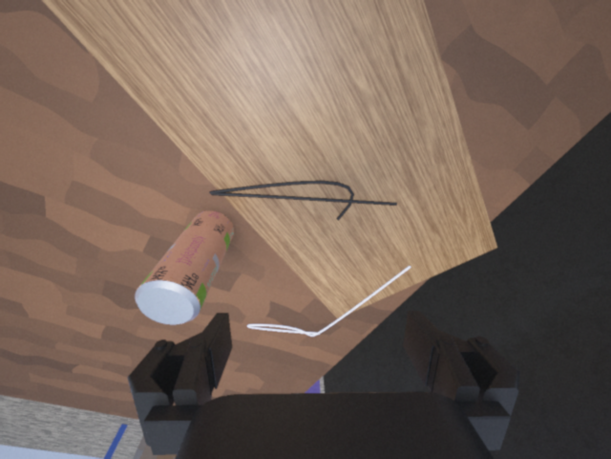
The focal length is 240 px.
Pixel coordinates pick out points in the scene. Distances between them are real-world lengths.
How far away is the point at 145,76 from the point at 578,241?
719 mm

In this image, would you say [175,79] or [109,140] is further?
[109,140]

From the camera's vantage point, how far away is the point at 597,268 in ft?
1.33

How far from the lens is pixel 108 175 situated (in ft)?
0.90

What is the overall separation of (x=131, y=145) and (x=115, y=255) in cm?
16.9

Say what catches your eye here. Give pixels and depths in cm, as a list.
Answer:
- can (186, 271): 20.5 cm

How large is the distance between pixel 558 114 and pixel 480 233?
0.15 metres

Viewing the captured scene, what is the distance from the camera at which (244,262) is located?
1.135 ft

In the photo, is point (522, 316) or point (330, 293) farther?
point (522, 316)

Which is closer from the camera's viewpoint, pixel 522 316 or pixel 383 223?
pixel 383 223

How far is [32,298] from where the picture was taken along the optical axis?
14.69 inches

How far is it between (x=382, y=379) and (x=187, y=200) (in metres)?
0.74

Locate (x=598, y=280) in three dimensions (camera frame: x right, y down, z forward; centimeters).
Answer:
(49.4, 8.6, 39.7)

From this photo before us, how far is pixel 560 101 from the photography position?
0.25m

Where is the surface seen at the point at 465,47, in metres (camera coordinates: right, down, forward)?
(0.150, -0.171, 0.221)

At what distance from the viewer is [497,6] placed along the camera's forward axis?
206 mm

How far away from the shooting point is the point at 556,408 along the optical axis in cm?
38.0

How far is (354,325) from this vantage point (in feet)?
1.40
